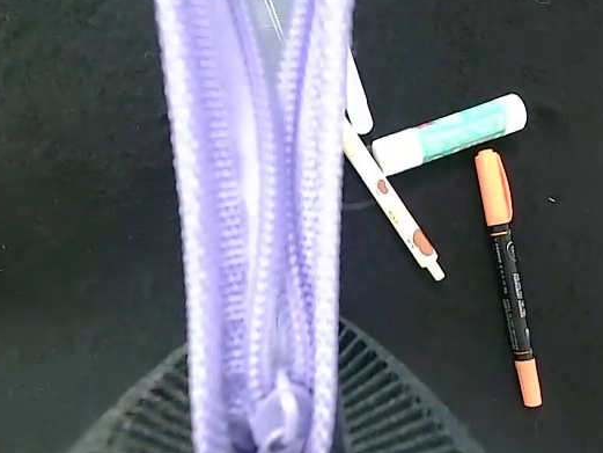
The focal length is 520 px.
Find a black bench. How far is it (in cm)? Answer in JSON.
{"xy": [66, 148], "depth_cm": 26.2}
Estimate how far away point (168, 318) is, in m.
0.267
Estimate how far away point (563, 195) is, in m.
0.288
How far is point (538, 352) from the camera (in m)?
0.287
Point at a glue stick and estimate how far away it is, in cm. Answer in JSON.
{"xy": [449, 133], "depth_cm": 26.8}
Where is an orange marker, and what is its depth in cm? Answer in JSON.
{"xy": [509, 276], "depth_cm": 28.1}
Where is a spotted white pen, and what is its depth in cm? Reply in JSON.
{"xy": [395, 212], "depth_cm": 27.4}
